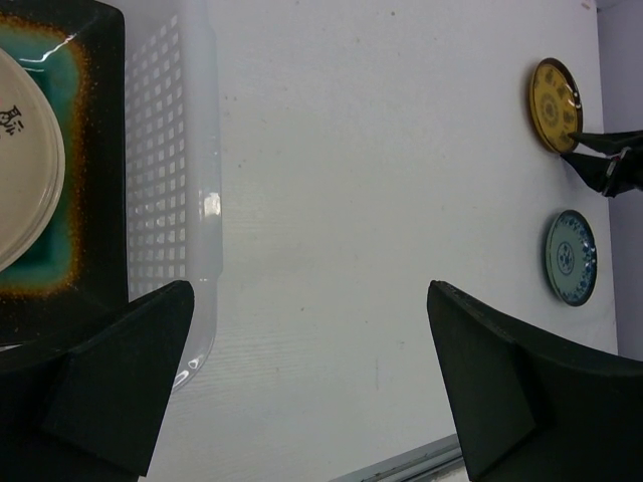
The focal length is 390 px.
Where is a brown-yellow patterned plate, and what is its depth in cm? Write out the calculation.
Location: (555, 97)
Edge pixels: (549, 58), (561, 152)
Size in pixels = √((561 - 549)² + (152 - 58)²) = 95 px
Physical size ≈ 14.9 cm
Distance = focal length · physical size / size in pixels = 390 · 14.9 / 95 = 61.2 cm
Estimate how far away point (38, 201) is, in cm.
20.0
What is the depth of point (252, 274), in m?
0.332
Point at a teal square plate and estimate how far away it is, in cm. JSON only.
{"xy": [67, 42], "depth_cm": 23.2}
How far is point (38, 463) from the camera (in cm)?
7.3
